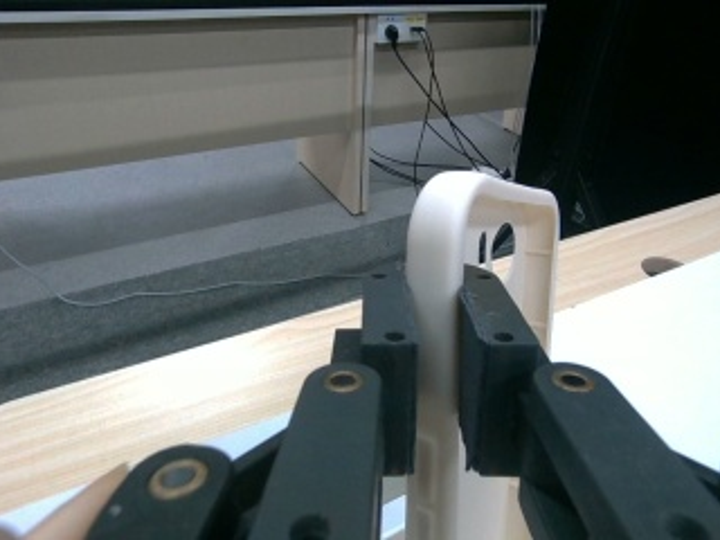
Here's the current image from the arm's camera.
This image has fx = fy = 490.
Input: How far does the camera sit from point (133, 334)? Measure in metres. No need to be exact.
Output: about 1.2 metres
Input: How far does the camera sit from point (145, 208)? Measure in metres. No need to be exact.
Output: about 1.7 metres
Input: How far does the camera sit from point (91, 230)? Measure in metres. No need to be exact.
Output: about 1.6 metres
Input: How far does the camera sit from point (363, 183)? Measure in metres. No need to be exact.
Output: about 1.6 metres
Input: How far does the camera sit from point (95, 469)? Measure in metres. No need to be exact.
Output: about 0.3 metres
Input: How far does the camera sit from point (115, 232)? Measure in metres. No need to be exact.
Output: about 1.6 metres
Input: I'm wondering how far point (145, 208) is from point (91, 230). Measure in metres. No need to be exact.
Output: about 0.2 metres
